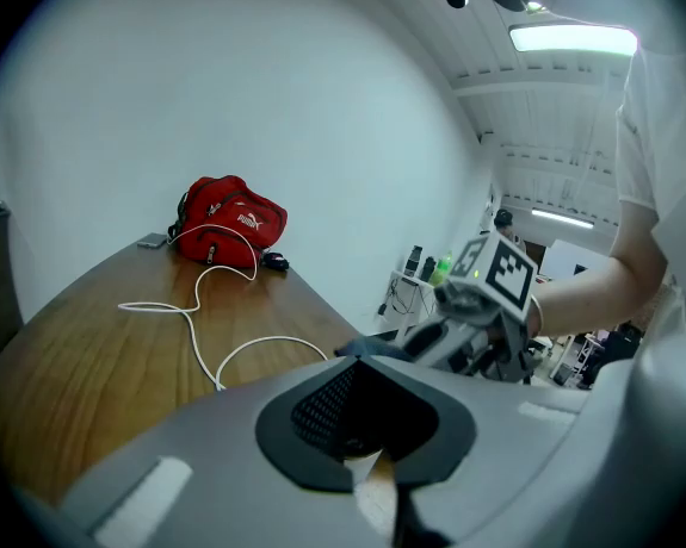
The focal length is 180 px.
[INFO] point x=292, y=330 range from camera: 32.8 centimeters
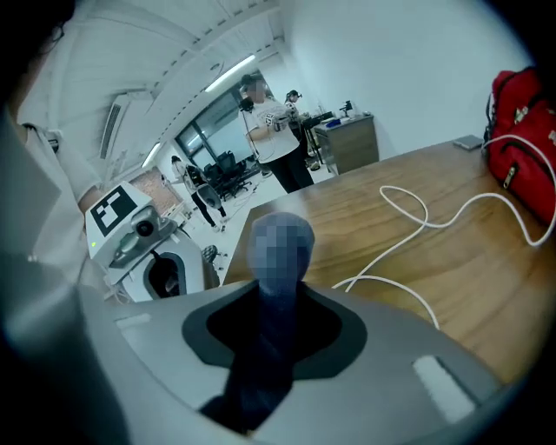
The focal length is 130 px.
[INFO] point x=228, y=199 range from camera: 358.0 centimeters
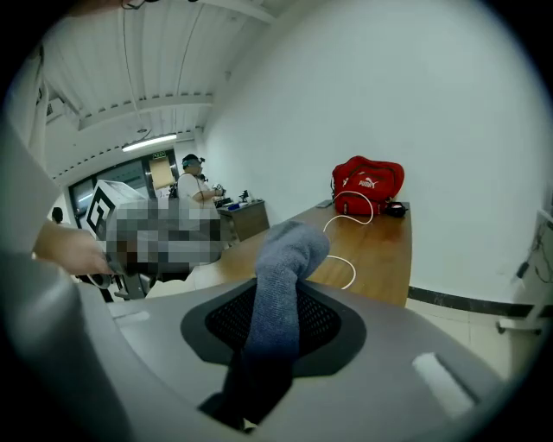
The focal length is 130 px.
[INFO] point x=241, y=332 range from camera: 7.6 centimeters
